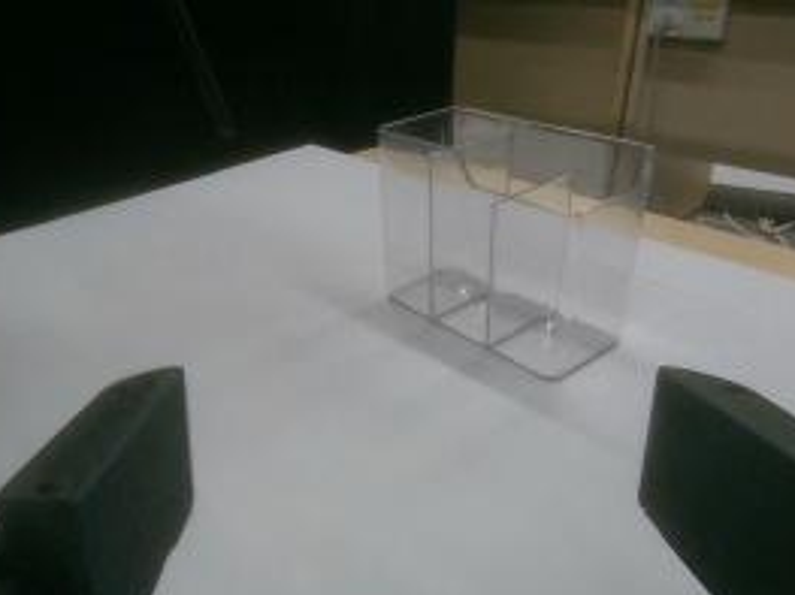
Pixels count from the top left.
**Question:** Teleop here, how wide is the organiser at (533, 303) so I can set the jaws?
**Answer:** Approximately 13.1 centimetres.

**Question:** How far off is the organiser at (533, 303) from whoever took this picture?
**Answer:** 30.5 centimetres.

